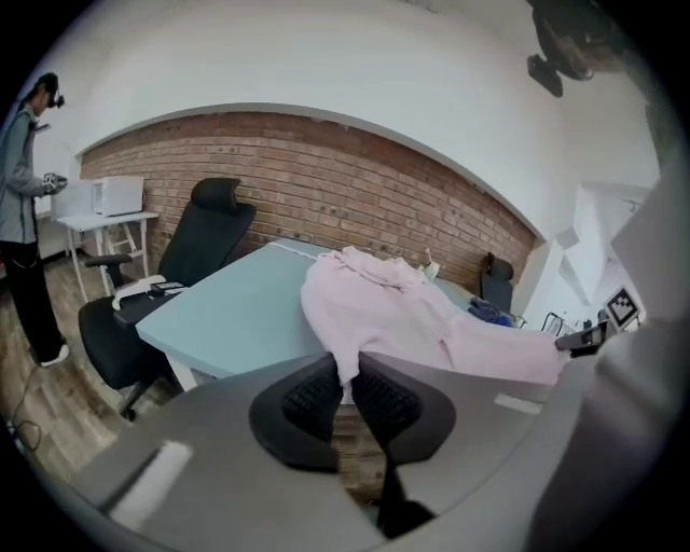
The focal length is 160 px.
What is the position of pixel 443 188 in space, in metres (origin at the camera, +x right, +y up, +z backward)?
(0.609, 0.521, -0.837)

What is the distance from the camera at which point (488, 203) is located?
87.8 centimetres

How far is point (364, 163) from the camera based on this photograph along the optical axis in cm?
77.5

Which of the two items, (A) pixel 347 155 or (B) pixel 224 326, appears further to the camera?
(A) pixel 347 155

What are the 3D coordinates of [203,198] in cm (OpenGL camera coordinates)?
(-70.4, 37.4, -62.4)

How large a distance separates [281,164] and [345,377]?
0.980m

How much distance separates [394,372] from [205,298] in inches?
13.84

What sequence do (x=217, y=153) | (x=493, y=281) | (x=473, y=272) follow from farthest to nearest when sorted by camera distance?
(x=473, y=272)
(x=493, y=281)
(x=217, y=153)

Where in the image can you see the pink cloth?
(377, 307)

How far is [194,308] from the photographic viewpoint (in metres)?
0.226

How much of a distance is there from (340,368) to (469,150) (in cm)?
115.1

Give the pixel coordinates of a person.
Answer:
(22, 216)

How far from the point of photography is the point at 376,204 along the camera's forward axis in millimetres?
854

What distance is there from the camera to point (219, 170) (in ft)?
2.342

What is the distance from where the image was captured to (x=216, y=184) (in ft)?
2.006

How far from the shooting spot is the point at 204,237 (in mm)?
628

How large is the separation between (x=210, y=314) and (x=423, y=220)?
1047 mm

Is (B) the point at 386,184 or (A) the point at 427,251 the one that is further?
(A) the point at 427,251

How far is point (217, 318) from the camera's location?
0.226 meters
